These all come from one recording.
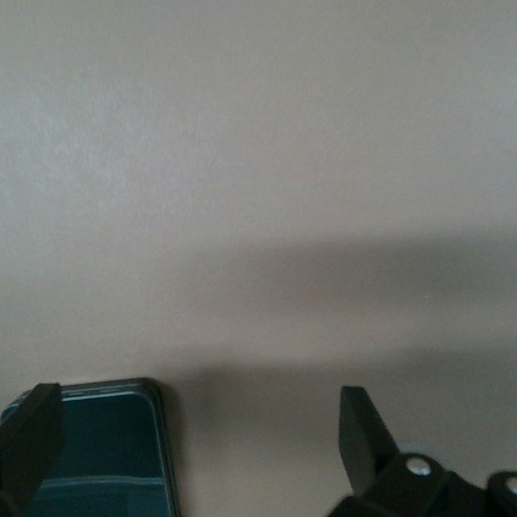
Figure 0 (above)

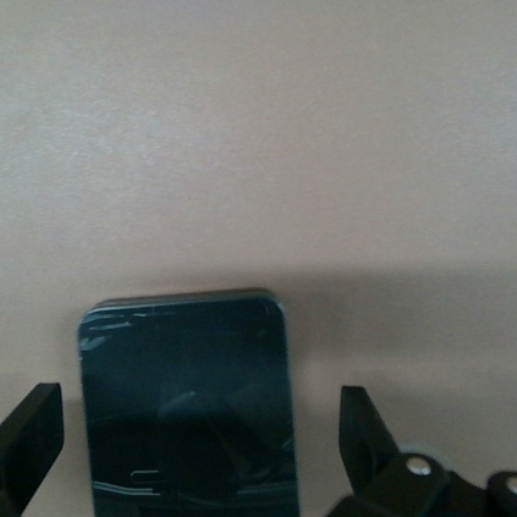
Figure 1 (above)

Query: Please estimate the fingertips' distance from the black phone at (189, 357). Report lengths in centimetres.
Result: 1.5
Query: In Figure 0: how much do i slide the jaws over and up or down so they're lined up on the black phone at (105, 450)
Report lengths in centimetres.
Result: left: 4.7 and down: 4.6
